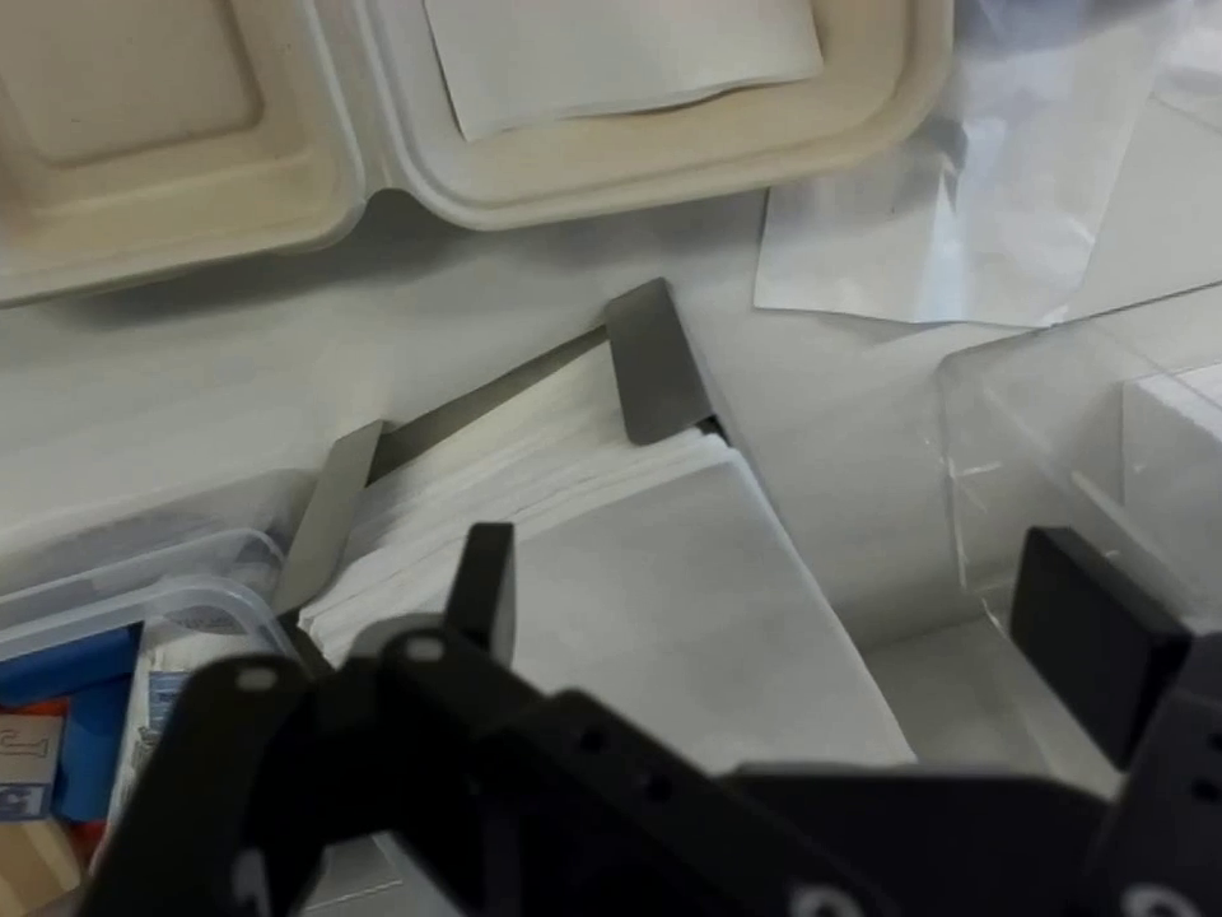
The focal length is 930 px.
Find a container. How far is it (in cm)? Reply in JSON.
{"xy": [119, 142], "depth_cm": 29.5}
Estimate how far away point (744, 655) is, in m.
0.252
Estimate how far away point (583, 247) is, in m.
0.324
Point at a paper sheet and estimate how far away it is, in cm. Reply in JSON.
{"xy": [549, 59], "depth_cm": 28.4}
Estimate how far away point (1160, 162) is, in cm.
31.9
